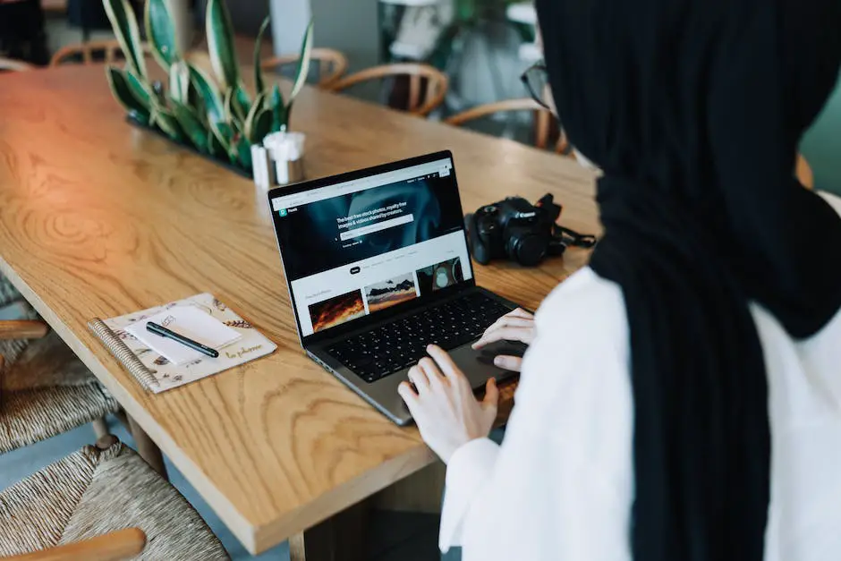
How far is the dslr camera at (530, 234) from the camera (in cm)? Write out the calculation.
Edge pixels: (465, 216), (596, 240)
Real size parallel to the image plane: about 23.2 cm
Size in the image = sqrt((596 - 465)^2 + (240 - 216)^2) = 133 px
Focal length: about 780 px
Distance = focal length * real size / size in the image = 780 * 23.2 / 133 = 136.1 cm
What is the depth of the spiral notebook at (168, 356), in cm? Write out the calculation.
Edge pixels: (89, 323), (276, 348)
Real size parallel to the image plane: about 25.7 cm
Size in the image = sqrt((276 - 89)^2 + (348 - 323)^2) = 189 px
Distance = focal length * real size / size in the image = 780 * 25.7 / 189 = 106.1 cm
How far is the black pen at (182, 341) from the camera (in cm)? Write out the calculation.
Edge pixels: (146, 324), (219, 355)
Real size parallel to the image plane: about 10.8 cm
Size in the image = sqrt((219 - 146)^2 + (355 - 324)^2) = 79 px
Distance = focal length * real size / size in the image = 780 * 10.8 / 79 = 106.6 cm
